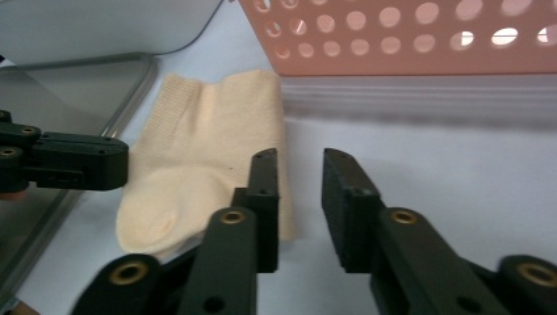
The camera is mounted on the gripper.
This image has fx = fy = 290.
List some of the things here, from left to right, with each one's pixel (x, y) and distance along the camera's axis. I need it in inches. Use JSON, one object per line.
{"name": "white plastic container", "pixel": [32, 32], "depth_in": 11.1}
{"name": "gray tray", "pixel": [99, 96], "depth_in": 10.0}
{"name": "cream sock", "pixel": [197, 145], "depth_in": 6.0}
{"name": "pink perforated plastic basket", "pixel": [297, 37], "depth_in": 6.1}

